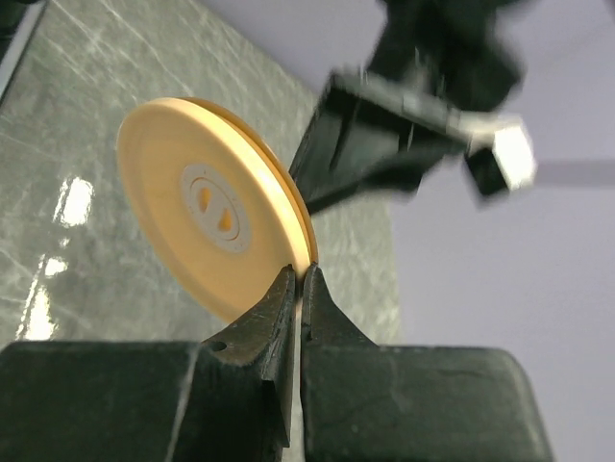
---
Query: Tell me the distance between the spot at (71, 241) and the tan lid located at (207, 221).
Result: ~263 millimetres.
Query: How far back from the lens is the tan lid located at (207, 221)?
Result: ~175 millimetres.
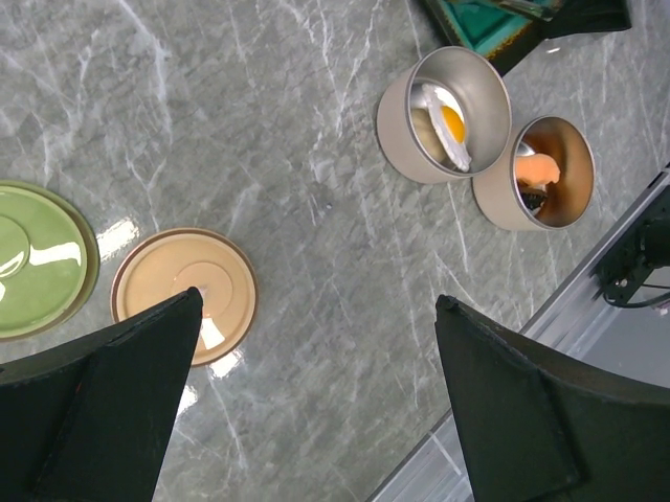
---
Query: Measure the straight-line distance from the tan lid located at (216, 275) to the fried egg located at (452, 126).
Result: ~250 millimetres.
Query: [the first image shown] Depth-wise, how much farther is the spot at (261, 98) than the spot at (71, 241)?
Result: ~292 millimetres.
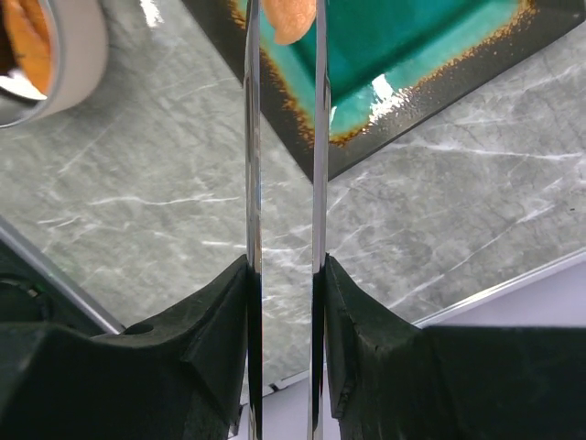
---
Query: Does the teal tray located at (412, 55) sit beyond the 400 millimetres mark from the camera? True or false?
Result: False.
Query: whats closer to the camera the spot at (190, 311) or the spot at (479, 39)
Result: The spot at (190, 311).
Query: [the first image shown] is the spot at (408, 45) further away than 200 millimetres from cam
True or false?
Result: True.
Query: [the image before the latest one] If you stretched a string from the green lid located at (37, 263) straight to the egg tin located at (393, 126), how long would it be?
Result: ~303 millimetres.
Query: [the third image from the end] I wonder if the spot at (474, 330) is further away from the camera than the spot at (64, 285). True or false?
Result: True.
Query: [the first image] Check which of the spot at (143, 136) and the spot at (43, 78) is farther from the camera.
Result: The spot at (43, 78).
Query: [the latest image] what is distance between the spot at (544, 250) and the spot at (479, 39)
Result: ~204 millimetres.
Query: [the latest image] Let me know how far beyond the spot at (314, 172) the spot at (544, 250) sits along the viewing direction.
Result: ~55 millimetres.
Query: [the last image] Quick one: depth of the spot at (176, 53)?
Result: ~257 millimetres.
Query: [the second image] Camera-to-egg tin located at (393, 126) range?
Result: ~370 millimetres.
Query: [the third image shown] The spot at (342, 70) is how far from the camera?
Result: ~251 millimetres.
